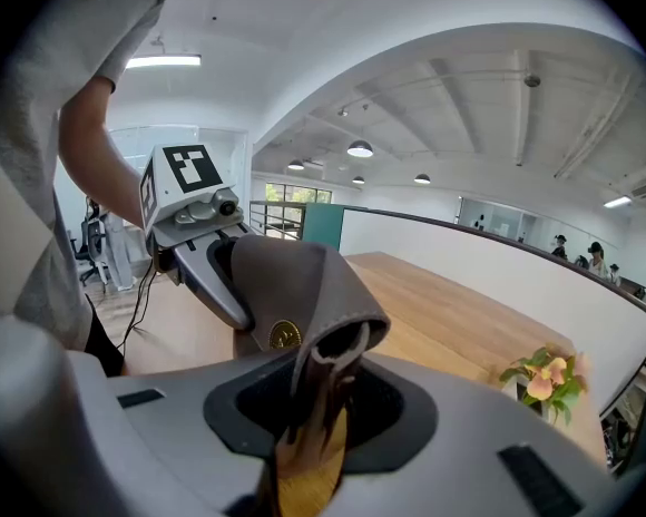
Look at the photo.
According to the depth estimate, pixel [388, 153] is 17.1 feet from the camera.
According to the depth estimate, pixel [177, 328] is 0.8 feet from the camera.
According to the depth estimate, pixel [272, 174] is 16.5 feet from the camera.
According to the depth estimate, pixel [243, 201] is 10.3 feet from the camera.
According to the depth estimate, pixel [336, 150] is 17.0 feet from the camera.
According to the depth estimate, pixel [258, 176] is 16.0 feet from the camera.
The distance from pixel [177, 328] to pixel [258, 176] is 18.5 feet.
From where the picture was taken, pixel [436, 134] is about 11.3 feet away.
